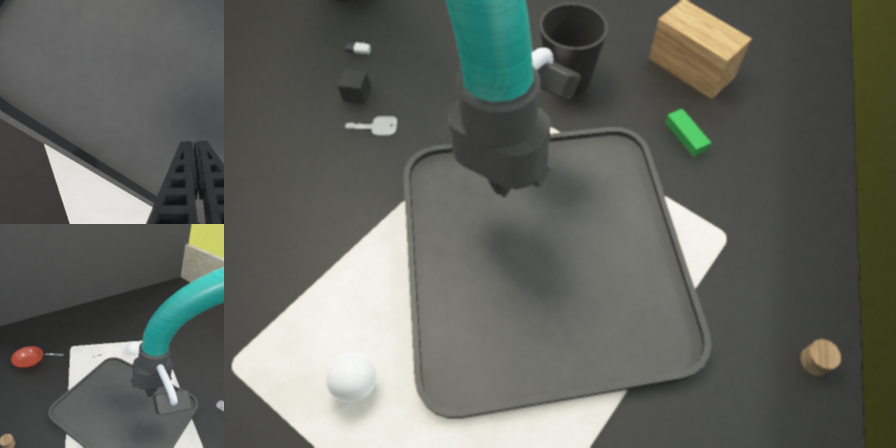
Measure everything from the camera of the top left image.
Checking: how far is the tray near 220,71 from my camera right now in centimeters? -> The tray near 220,71 appears at a camera distance of 12.9cm.
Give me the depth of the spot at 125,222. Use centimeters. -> From where the picture was taken, the spot at 125,222 is about 27.1cm away.
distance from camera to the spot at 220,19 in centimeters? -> In camera coordinates, the spot at 220,19 has a depth of 11.1cm.
